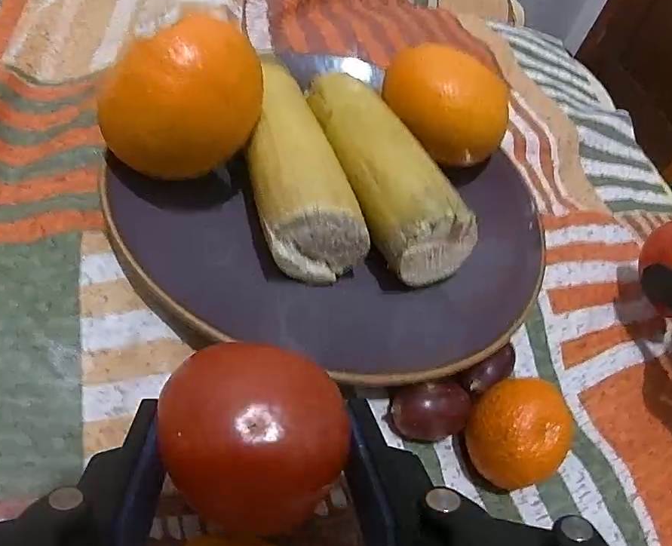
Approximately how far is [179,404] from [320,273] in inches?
3.35

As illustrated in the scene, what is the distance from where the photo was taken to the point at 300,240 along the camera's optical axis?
0.499ft

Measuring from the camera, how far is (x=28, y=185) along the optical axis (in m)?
0.166

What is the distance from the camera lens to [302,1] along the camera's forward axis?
11.39 inches

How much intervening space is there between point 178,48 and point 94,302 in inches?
3.58

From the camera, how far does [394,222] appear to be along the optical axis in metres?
0.159

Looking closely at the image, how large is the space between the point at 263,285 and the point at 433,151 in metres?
0.103

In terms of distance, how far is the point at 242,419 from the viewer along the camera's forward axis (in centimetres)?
8.6

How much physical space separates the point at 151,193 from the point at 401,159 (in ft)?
0.311

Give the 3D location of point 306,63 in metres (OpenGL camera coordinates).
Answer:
(-0.013, 0.114, -0.235)

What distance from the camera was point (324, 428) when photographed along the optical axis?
0.303 ft

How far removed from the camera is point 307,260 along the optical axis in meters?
0.162

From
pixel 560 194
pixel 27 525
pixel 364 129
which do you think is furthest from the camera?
pixel 560 194

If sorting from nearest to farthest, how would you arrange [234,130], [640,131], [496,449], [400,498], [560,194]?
[400,498] → [496,449] → [234,130] → [560,194] → [640,131]

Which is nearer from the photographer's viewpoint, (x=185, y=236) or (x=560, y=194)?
(x=185, y=236)

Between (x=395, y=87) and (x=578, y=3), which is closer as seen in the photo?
(x=395, y=87)

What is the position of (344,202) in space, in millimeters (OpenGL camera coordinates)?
(3, 23, -153)

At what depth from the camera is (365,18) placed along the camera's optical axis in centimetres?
29.8

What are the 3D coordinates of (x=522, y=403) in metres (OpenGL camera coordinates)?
(0.060, -0.039, -0.134)

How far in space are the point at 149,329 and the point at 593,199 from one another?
0.905 feet

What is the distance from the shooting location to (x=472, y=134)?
0.195 m

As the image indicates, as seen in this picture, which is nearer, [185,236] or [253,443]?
[253,443]

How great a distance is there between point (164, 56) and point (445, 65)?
0.409ft
